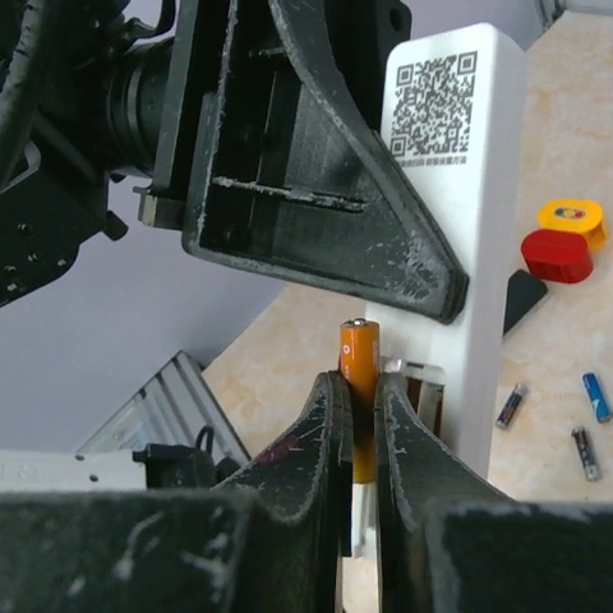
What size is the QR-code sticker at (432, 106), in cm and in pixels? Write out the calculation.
Physical size ≈ 2.8 cm
Edges: (428, 165), (437, 58)
Apparent size = sqrt((437 - 428)^2 + (165 - 58)^2) = 107 px
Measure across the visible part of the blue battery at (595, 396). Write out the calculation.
Physical size ≈ 4.3 cm
Edges: (585, 373), (607, 422)
Apparent size = sqrt((607 - 585)^2 + (422 - 373)^2) = 54 px
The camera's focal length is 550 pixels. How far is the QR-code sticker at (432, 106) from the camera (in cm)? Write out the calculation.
Depth = focal length * physical size / apparent size = 550 * 2.8 / 107 = 14.4 cm
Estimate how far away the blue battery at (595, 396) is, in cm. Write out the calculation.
Depth = focal length * physical size / apparent size = 550 * 4.3 / 54 = 43.8 cm
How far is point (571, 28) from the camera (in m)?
0.74
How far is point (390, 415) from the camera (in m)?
0.11
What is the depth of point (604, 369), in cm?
46.1
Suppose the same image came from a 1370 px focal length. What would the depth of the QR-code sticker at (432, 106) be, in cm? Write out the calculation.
Depth = focal length * physical size / apparent size = 1370 * 2.8 / 107 = 35.9 cm
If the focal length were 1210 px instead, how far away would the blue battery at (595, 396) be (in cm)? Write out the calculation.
Depth = focal length * physical size / apparent size = 1210 * 4.3 / 54 = 96.4 cm
